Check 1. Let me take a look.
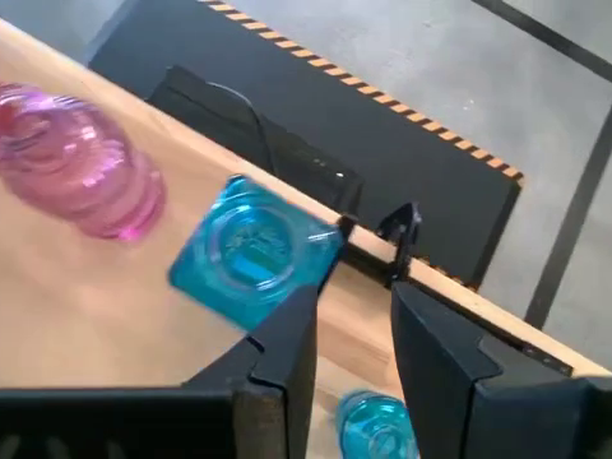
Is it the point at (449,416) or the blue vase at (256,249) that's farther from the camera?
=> blue vase at (256,249)
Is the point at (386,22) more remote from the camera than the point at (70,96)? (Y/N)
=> Y
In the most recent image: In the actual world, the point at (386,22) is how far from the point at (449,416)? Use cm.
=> 165.6
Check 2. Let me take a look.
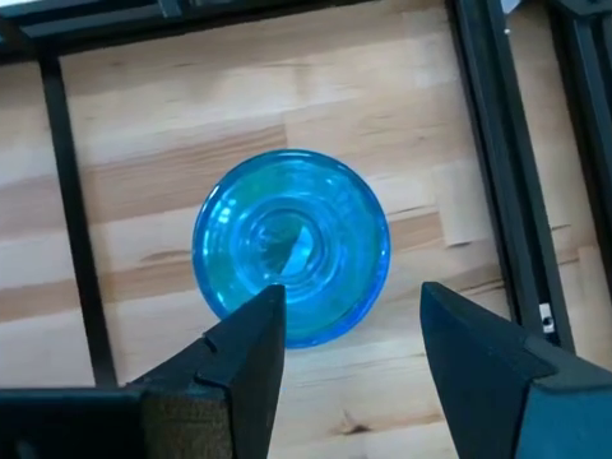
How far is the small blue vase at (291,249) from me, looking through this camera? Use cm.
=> 14.1
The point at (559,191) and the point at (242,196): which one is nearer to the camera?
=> point at (242,196)
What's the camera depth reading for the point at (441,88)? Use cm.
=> 22.6
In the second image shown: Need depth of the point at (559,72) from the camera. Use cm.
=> 22.3
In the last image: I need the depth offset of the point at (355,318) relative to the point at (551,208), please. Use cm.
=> -7.7
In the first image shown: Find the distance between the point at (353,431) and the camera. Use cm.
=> 34.4
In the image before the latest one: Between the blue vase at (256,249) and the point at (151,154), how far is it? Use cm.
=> 15.8
